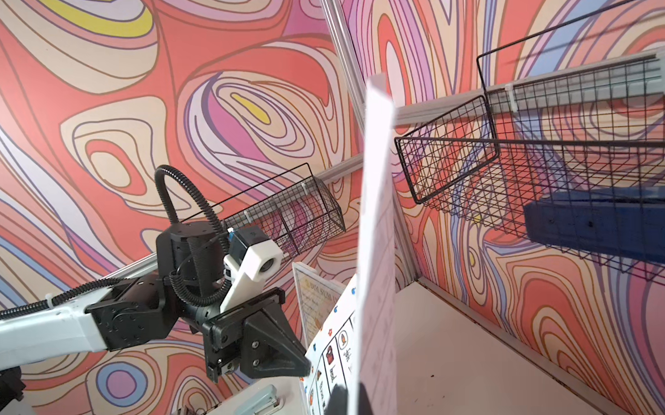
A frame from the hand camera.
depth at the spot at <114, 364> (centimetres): 75
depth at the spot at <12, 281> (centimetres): 67
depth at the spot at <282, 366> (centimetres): 32
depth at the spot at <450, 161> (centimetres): 62
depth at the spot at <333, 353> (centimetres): 27
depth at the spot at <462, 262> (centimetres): 70
